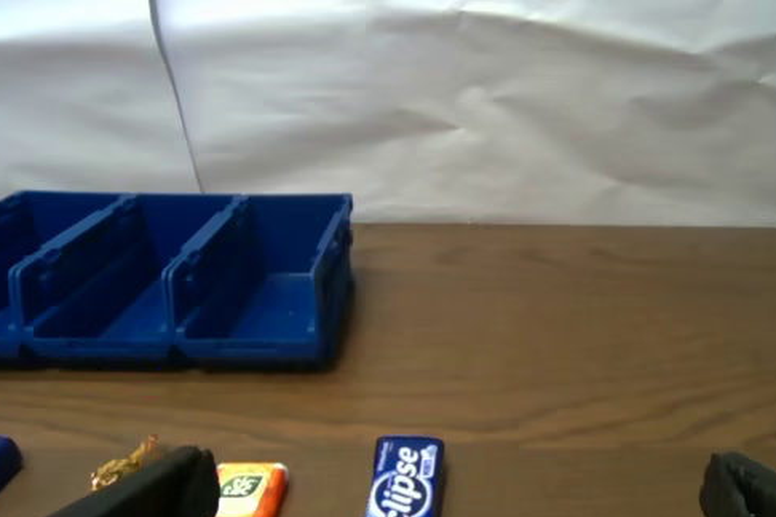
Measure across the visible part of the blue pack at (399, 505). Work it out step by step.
Physical size ≈ 3.5 cm
Opposite edges: (367, 503), (439, 509)
Size in the image = sqrt((439 - 367)^2 + (509 - 503)^2) = 72 px
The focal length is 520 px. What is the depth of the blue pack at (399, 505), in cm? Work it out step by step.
Distance from the camera = focal length * physical size / size in the image = 520 * 3.5 / 72 = 25.3 cm
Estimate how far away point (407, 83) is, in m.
0.520
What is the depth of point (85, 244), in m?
0.390
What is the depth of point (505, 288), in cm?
48.7
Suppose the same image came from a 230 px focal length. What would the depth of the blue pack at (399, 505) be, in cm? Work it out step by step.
Distance from the camera = focal length * physical size / size in the image = 230 * 3.5 / 72 = 11.2 cm
